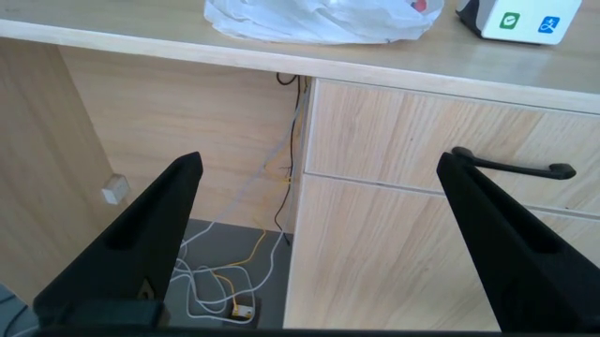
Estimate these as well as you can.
The z-distance from the camera to the spot at (429, 87) is 27.9 cm.
In this image, the depth of the spot at (63, 91) is roughly 87.9 cm.
As for the spot at (66, 75) and the spot at (266, 250), the farther away is the spot at (266, 250).
The image puts the spot at (78, 148) at a depth of 96.2 cm.
The image puts the spot at (525, 282) at a depth of 8.1 cm.
From the viewpoint of this photo, the spot at (522, 120) is 28.9 cm away.
